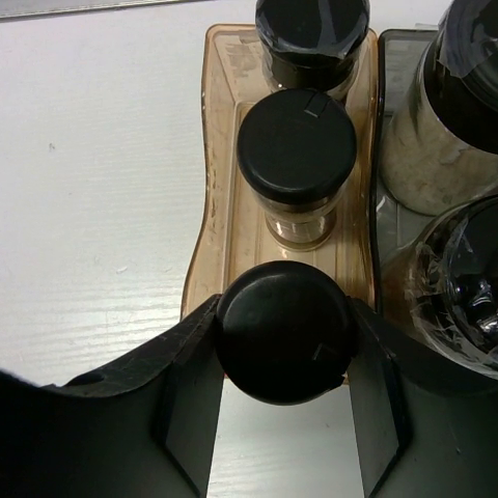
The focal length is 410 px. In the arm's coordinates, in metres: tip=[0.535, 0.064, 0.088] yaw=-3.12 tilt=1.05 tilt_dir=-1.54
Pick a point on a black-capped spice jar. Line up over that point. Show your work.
Black-capped spice jar: at (282, 329)
Spot straight below the gripper: (284, 304)
Error right in the image ~ 0.000 m
Error up in the image ~ -0.009 m
Image right, in the arm's axes = (cos(yaw), sin(yaw)) = (cos(-3.12), sin(-3.12)) = (-1.000, -0.022)
Image up, in the arm's axes = (-sin(yaw), cos(yaw)) = (0.022, -1.000)
Move = error right * image right + error up * image up = 0.000 * (-1.000, -0.022) + (-0.009) * (0.022, -1.000) = (0.000, 0.009) m
Goal = tip + move = (0.535, 0.064) + (0.000, 0.009) = (0.535, 0.073) m
Distance to move = sqrt(0.000**2 + 0.009**2) = 0.009 m
Lined up already (within 0.02 m)? 0.009 < 0.02, so yes
